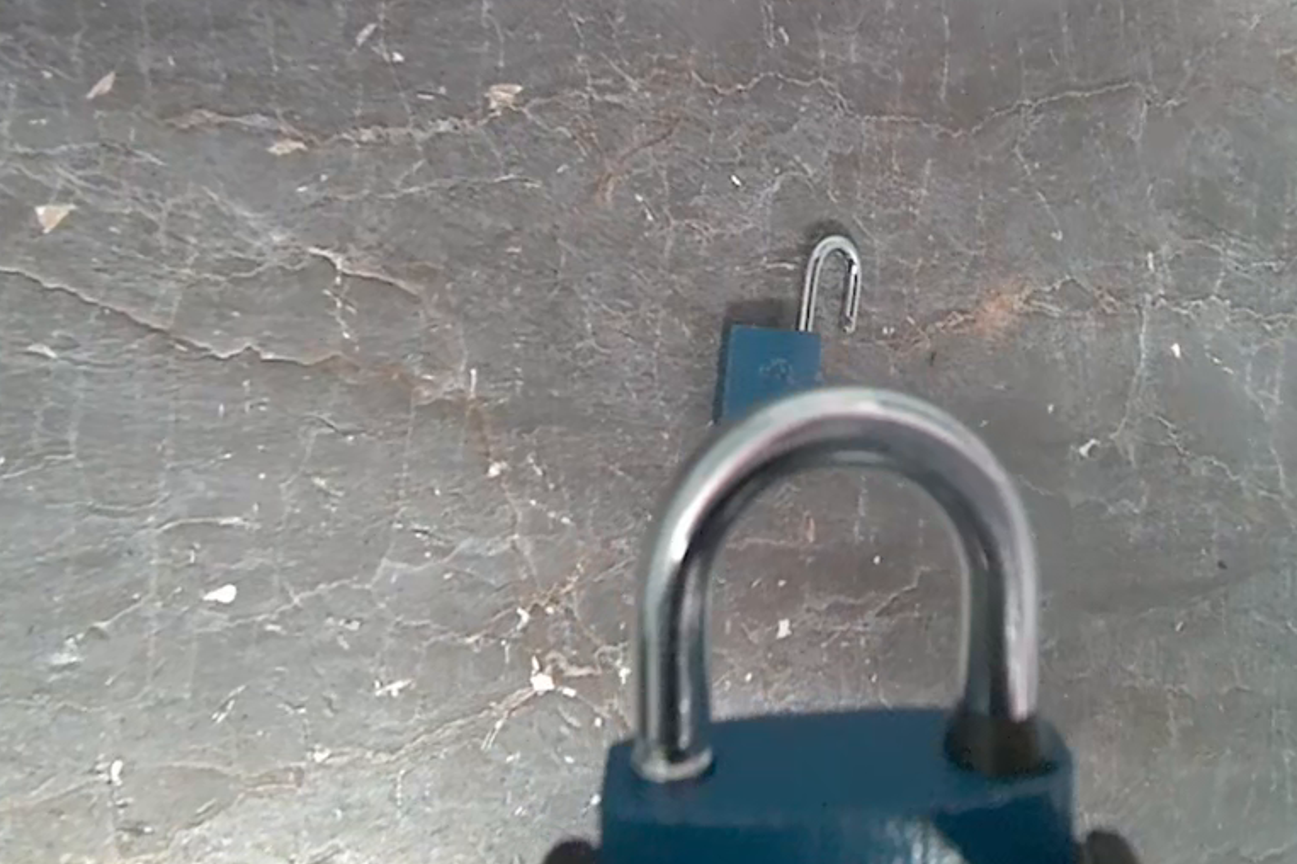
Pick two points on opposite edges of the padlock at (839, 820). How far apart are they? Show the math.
Actual size: about 3.5 cm
Edges: (602, 820), (1071, 820)
Size in pixels = 1071 - 602 = 469 px
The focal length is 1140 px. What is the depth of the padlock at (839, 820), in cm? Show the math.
Depth = focal length * actual size / size in pixels = 1140 * 3.5 / 469 = 8.5 cm
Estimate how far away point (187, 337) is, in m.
0.225
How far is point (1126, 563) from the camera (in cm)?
36.4
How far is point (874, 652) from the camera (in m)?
0.314
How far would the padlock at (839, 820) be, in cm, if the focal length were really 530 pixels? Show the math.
Depth = focal length * actual size / size in pixels = 530 * 3.5 / 469 = 4.0 cm
